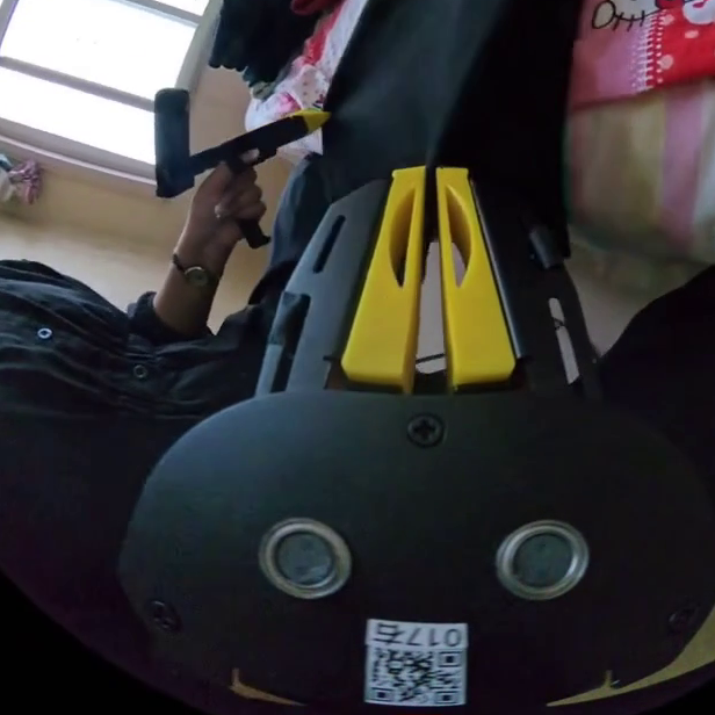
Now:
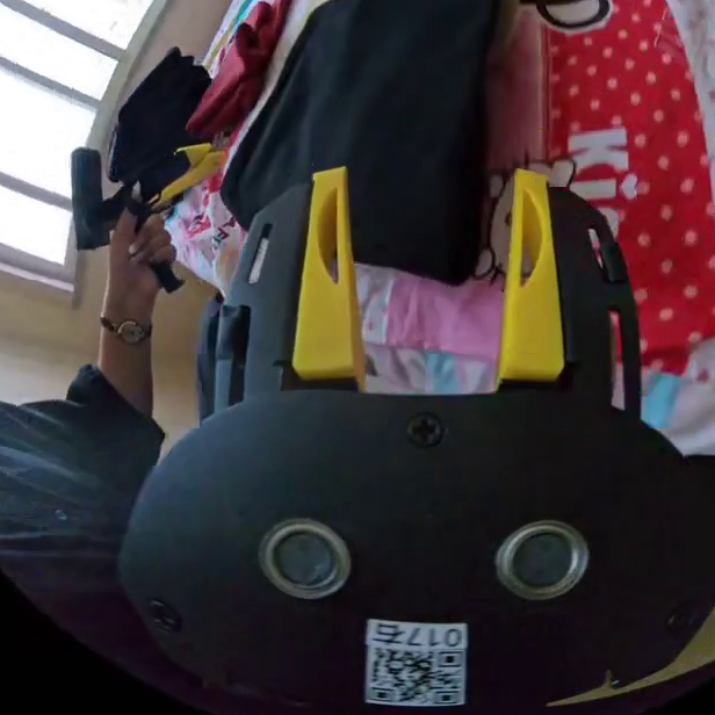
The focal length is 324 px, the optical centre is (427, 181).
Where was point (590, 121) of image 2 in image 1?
out of view
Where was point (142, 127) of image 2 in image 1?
[247, 10]
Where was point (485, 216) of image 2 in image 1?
out of view
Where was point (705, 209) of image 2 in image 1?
out of view
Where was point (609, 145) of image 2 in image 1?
out of view
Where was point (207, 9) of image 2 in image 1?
out of view
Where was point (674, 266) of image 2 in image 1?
out of view
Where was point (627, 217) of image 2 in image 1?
out of view
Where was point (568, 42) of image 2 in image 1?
out of view
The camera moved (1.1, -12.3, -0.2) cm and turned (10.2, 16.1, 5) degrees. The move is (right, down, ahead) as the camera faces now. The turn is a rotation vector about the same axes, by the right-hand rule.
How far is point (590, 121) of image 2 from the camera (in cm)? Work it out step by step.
Match in image 1: out of view, so can't triangulate
Depth ≈ 18.5 cm
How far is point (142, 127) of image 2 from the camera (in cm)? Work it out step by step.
Match in image 1: (247, 10)
Lens distortion: too large to triangulate
Depth ≈ 52.6 cm
